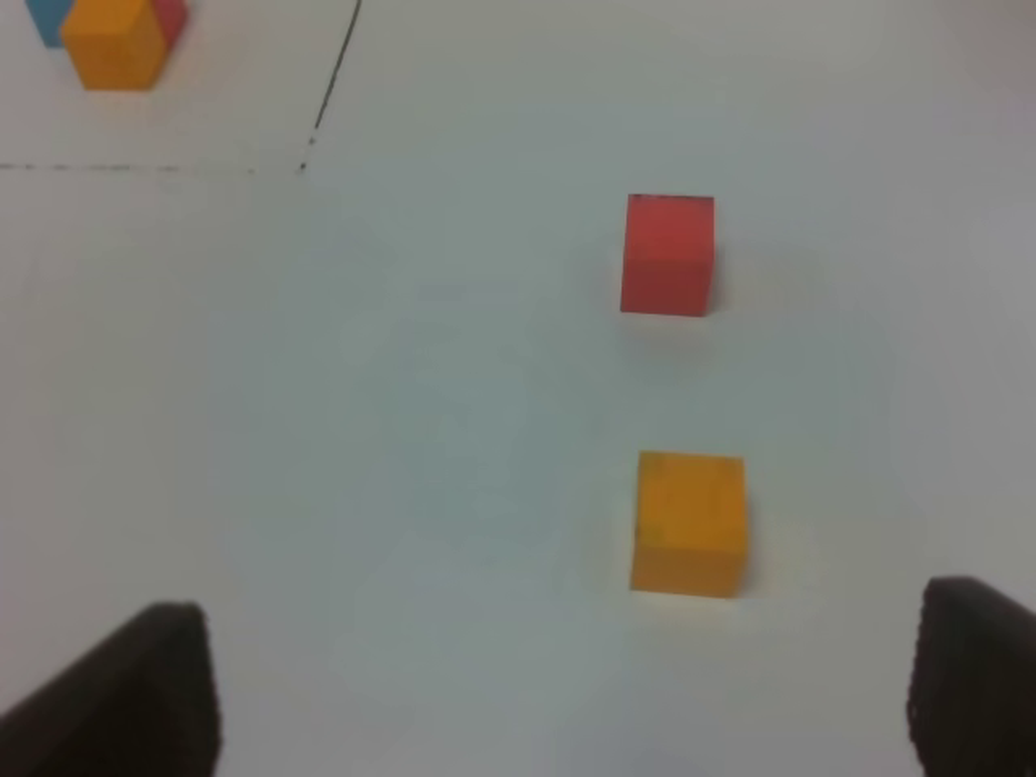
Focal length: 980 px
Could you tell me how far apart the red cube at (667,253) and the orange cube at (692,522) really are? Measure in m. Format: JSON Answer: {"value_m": 0.136}
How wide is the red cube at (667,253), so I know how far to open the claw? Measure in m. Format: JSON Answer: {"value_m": 0.040}
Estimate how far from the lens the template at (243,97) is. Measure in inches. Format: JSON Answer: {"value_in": 22.5}
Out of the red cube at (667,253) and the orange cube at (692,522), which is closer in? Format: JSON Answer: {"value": "orange cube"}
